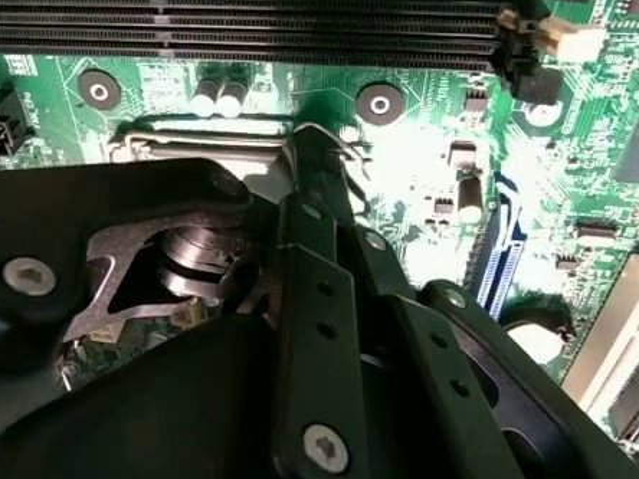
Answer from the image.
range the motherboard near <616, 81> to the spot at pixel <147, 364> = 4.9 inches
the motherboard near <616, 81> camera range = 5.4 inches
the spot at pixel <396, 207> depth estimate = 6.6 inches
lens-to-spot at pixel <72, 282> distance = 3.0 inches
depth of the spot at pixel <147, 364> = 2.9 inches
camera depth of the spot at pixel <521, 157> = 6.0 inches
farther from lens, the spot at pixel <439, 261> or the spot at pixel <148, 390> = the spot at pixel <439, 261>
